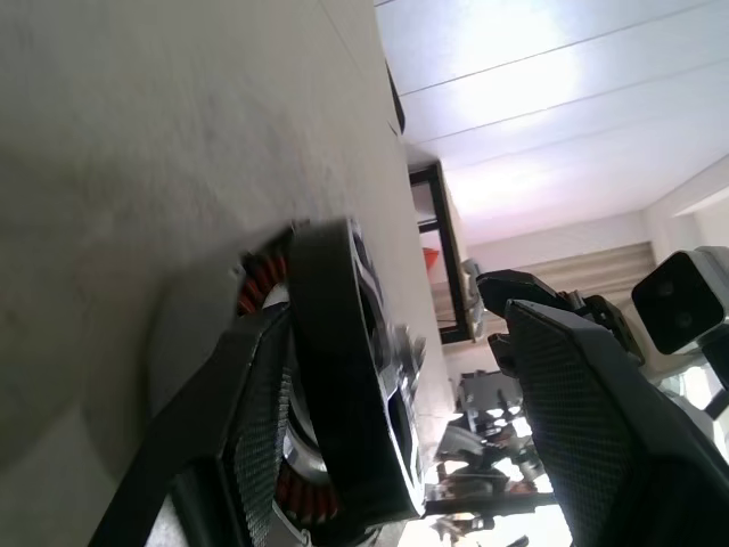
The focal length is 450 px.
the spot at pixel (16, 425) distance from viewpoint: 8.0 centimeters
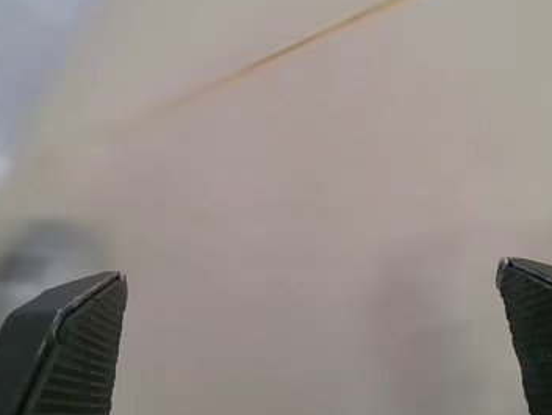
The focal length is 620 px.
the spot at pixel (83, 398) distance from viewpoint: 7.7 centimeters
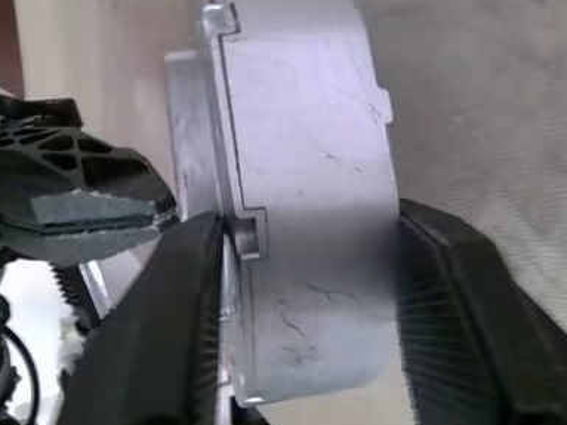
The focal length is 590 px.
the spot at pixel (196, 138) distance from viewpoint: 10.3 centimeters
